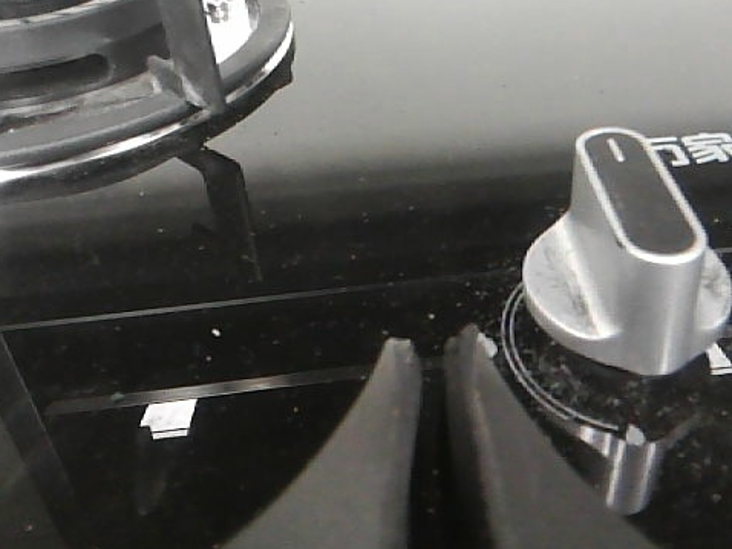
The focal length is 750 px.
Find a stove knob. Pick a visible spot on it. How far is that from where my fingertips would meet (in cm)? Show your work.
Where the fingertips would meet: pixel (429, 394), depth ≈ 11.6 cm
Stove knob: pixel (627, 286), depth ≈ 13.9 cm
Ahead = object depth − fingertip depth = 13.9 − 11.6 = 2.3 cm
Right of the fingertips ≈ 3.6 cm
Down from the fingertips ≈ -1.3 cm
Straight-line distance = √(ahead² + right² + down²) = √(2.3² + 3.6² + (-1.3)²) = 4.5 cm
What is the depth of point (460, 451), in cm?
8.9
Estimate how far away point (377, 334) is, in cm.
17.5
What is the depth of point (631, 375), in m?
0.16
